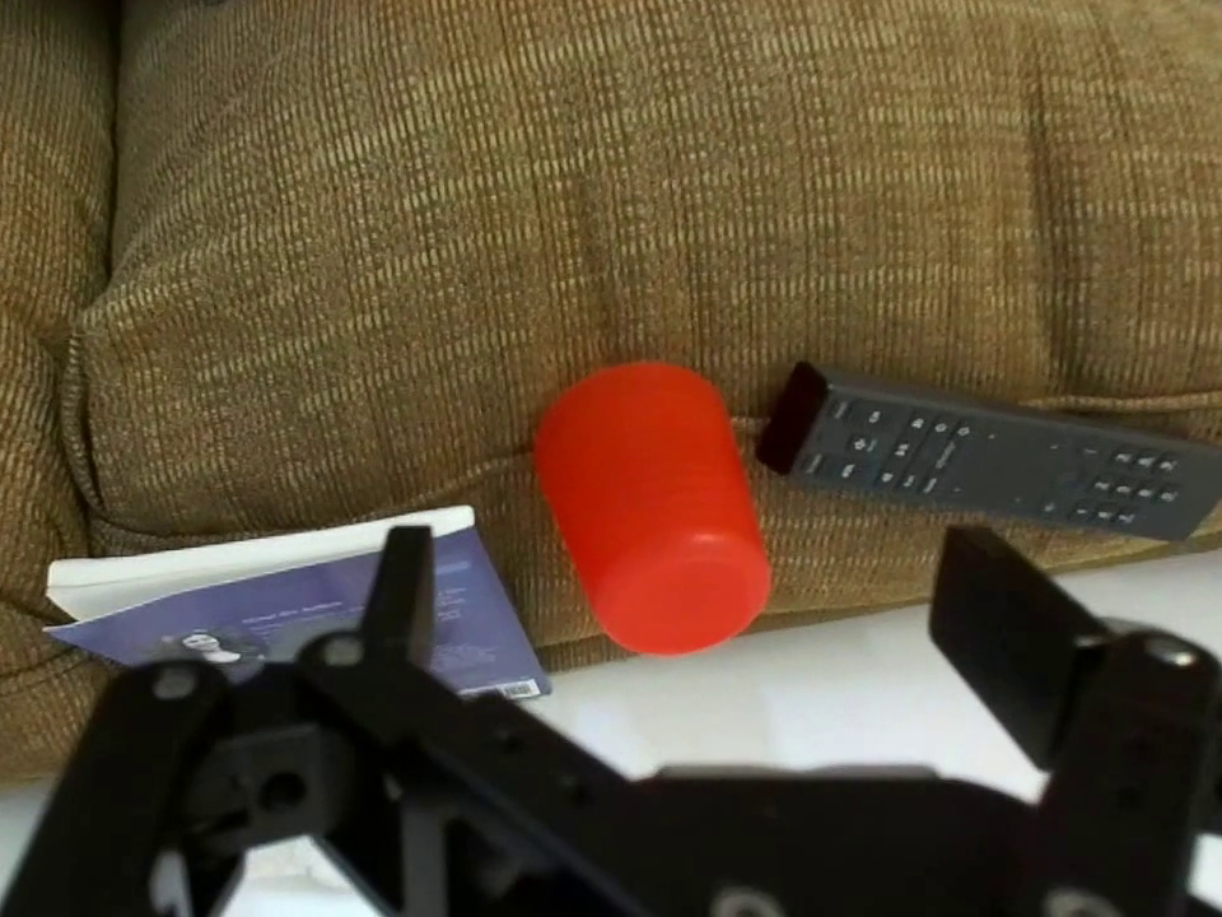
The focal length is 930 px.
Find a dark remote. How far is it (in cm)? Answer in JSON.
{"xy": [1008, 451], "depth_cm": 34.6}
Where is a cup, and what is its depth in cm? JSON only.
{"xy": [644, 490], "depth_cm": 29.6}
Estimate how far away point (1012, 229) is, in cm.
34.8
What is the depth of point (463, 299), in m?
0.338
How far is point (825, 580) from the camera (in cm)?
40.7
